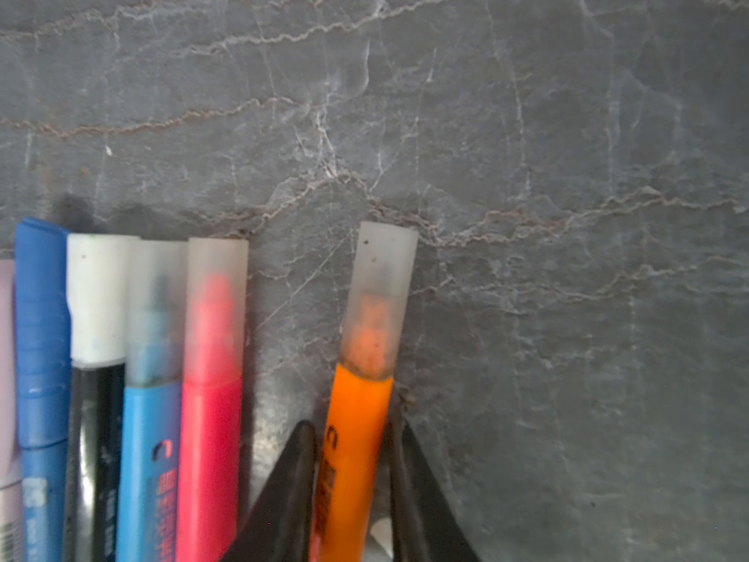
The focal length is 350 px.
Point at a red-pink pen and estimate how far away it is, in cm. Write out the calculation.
Location: (219, 257)
Opposite edges: (182, 399), (240, 402)
Size in the image = sqrt((240 - 182)**2 + (402 - 399)**2) = 58 px
Real size ~ 1.5 cm
Depth = focal length * real size / size in the image = 350 * 1.5 / 58 = 9.1 cm
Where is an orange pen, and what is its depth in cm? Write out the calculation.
Location: (372, 295)
Opposite edges: (332, 390), (389, 400)
Size in the image = sqrt((389 - 332)**2 + (400 - 390)**2) = 58 px
Real size ~ 1.4 cm
Depth = focal length * real size / size in the image = 350 * 1.4 / 58 = 8.4 cm
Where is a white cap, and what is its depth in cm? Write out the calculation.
Location: (99, 254)
Opposite edges: (99, 366), (103, 234)
Size in the image = sqrt((103 - 99)**2 + (366 - 234)**2) = 132 px
Real size ~ 3.3 cm
Depth = focal length * real size / size in the image = 350 * 3.3 / 132 = 8.8 cm
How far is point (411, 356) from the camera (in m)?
0.095
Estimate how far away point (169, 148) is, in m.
0.100
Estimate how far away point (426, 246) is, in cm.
9.4
